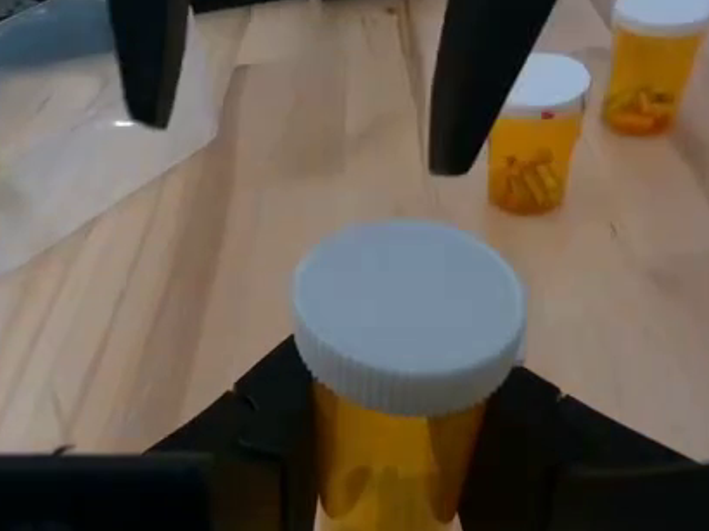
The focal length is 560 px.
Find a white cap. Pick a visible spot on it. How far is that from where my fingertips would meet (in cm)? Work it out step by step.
Where the fingertips would meet: at (389, 354), depth ≈ 11.0 cm
White cap: at (408, 293), depth ≈ 6.5 cm
Ahead = object depth - fingertip depth = 6.5 - 11.0 = -4.5 cm
Right of the fingertips ≈ -0.2 cm
Down from the fingertips ≈ -1.5 cm
Straight-line distance = sqrt(ahead^2 + right^2 + down^2) = sqrt((-4.5)^2 + (-0.2)^2 + (-1.5)^2) = 4.7 cm
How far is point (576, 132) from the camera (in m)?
0.254
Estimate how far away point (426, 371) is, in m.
0.058
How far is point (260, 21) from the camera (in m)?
0.507
